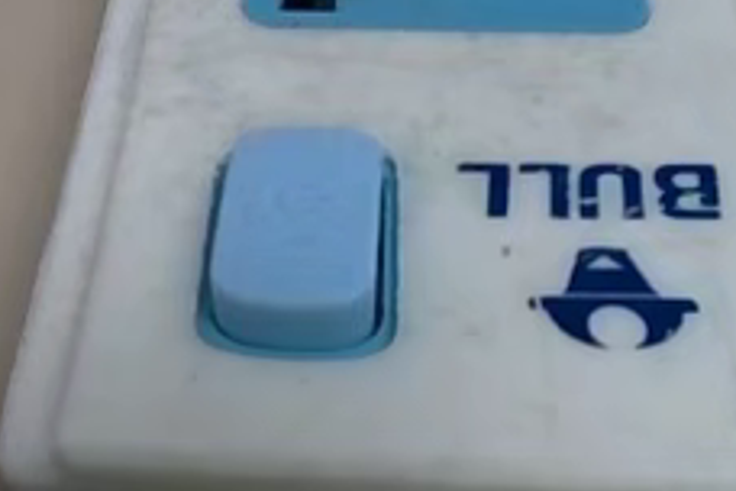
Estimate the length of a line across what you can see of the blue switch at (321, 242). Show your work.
Actual size ~ 1.2 cm
Endpoints: (208, 242), (395, 242)
Apparent size = 395 - 208 = 187 px
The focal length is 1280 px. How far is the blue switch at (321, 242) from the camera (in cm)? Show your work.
Depth = focal length * actual size / apparent size = 1280 * 1.2 / 187 = 8.2 cm
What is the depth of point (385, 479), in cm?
7.4
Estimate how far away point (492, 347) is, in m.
0.078
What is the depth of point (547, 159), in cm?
8.9
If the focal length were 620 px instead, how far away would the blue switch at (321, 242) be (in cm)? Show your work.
Depth = focal length * actual size / apparent size = 620 * 1.2 / 187 = 4.0 cm
